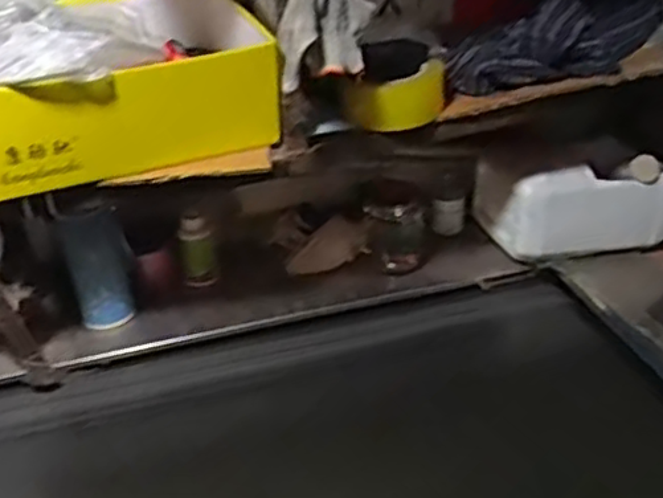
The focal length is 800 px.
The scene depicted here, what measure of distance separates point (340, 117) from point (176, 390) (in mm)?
437

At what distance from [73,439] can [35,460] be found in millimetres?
56

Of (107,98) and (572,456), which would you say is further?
(572,456)

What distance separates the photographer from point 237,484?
1126mm

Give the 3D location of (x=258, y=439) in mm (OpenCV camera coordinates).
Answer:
(-101, 265, 1117)

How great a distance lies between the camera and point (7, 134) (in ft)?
2.533

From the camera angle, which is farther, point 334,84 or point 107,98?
point 334,84

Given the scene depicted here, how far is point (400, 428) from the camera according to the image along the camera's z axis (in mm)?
1062

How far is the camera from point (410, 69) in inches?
35.81

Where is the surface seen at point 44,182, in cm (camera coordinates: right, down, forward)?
(-29.5, -6.9, 81.6)

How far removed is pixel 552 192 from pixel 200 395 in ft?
1.828

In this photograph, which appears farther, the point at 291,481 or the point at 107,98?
the point at 291,481

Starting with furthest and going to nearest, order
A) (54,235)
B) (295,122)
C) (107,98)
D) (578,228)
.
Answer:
1. (578,228)
2. (54,235)
3. (295,122)
4. (107,98)

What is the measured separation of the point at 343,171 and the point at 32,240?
445mm

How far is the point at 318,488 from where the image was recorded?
1.114 meters

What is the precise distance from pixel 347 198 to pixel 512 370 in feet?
1.210

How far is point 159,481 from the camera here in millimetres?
1118

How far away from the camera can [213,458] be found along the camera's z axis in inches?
44.16

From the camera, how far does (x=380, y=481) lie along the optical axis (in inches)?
42.70

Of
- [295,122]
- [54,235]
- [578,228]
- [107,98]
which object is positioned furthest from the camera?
[578,228]

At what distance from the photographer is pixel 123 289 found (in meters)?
1.075

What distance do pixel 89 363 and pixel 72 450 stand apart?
0.501 ft

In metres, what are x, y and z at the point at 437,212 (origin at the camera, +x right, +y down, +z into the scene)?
(0.164, -0.057, 1.257)
